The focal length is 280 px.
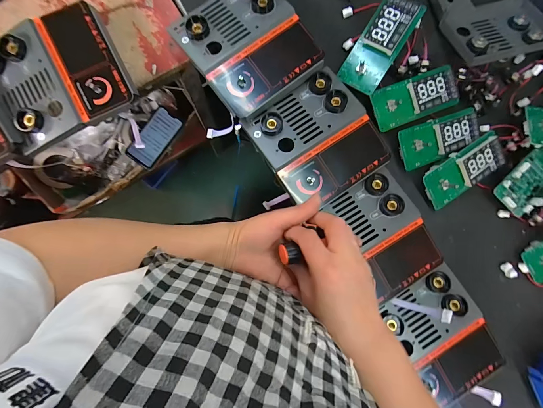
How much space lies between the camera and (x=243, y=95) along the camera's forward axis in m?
0.379

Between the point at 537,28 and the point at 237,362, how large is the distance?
621 millimetres

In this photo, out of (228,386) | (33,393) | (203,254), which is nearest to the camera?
(33,393)

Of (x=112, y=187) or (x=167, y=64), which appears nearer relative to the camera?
(x=167, y=64)

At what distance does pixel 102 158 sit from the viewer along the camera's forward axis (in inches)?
31.39

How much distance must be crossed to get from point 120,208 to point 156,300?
3.290ft

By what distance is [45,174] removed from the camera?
2.485 feet

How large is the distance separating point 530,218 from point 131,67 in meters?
0.651

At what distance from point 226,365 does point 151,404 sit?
1.54 inches

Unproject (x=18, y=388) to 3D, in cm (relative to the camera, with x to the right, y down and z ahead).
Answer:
(-9.5, 6.9, 10.9)

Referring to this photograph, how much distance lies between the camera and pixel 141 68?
1.378ft

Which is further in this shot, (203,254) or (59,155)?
(59,155)

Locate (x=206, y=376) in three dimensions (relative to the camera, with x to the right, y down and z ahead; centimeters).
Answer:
(-3.0, 8.0, 13.3)

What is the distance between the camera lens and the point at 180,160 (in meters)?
1.094

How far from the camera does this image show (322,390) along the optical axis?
17.5 centimetres

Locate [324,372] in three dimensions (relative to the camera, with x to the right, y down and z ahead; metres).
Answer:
(0.035, 0.112, 0.188)

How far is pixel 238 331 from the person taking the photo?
16.3cm

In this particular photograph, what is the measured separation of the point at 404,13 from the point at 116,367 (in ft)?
1.609

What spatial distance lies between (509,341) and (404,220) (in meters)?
0.277

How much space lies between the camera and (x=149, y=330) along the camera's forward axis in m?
0.139

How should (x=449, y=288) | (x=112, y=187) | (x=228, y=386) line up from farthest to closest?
(x=112, y=187) → (x=449, y=288) → (x=228, y=386)

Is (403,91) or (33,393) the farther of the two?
(403,91)

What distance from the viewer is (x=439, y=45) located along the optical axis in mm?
442
